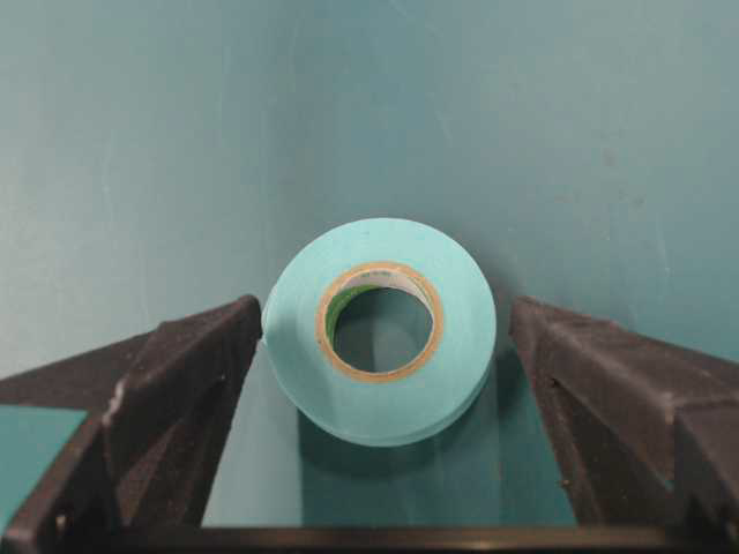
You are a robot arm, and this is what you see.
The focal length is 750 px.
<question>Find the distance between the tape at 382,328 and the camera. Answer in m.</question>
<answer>Looking through the camera, the tape at 382,328 is about 0.182 m away.</answer>
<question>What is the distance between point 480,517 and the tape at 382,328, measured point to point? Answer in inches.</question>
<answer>The actual distance between point 480,517 and the tape at 382,328 is close to 1.9 in.</answer>
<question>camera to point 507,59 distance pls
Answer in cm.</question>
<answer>Point 507,59 has a depth from the camera of 20.5 cm.</answer>
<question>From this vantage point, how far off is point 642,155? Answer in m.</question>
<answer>Looking through the camera, point 642,155 is about 0.190 m away.</answer>
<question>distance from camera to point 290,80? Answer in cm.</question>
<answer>The range from the camera to point 290,80 is 21.2 cm.</answer>
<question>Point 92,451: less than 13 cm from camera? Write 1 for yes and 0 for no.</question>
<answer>1</answer>
